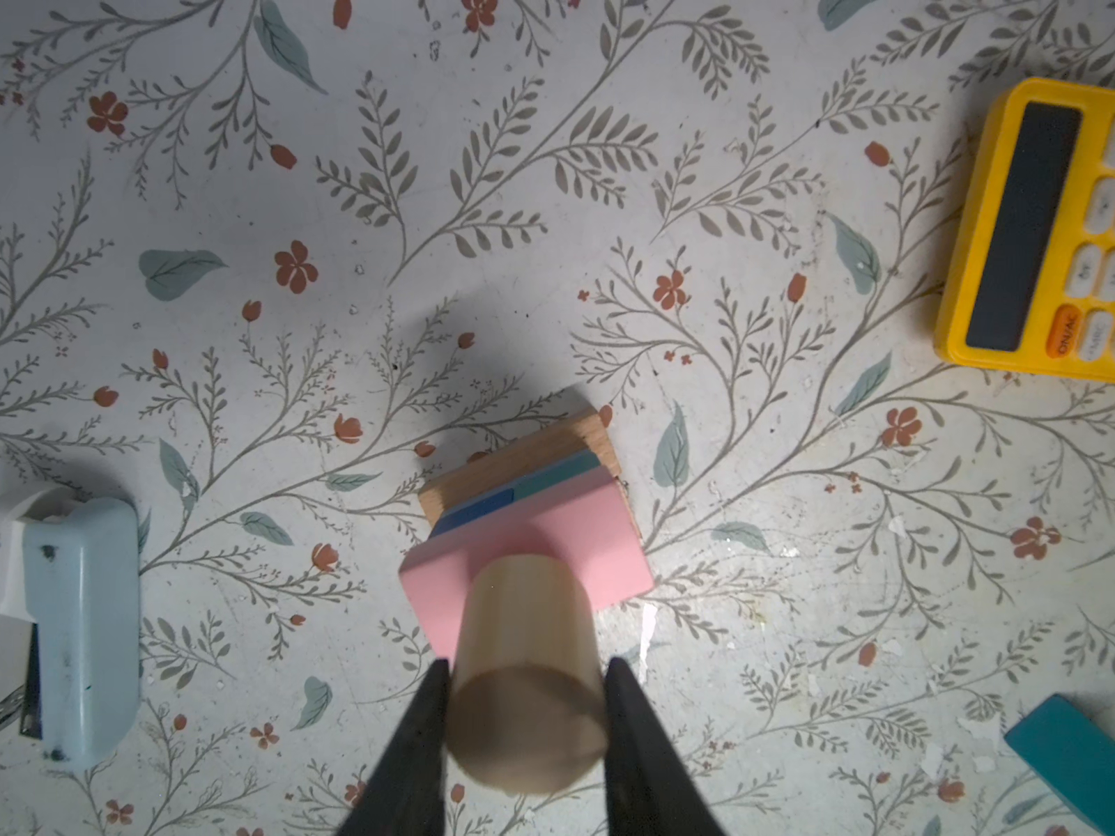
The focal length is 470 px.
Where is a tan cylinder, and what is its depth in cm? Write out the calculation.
Position in the image: (527, 729)
Edge pixels: (453, 674), (600, 674)
Apparent size = 600 − 453 = 147 px
Actual size ≈ 2.7 cm
Distance = focal length × actual size / apparent size = 470 × 2.7 / 147 = 8.6 cm
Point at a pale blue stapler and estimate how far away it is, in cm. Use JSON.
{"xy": [54, 637], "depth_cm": 17.4}
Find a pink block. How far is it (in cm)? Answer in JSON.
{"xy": [574, 524], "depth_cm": 11.6}
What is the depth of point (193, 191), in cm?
17.4
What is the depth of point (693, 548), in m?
0.197
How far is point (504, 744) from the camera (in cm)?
8.0
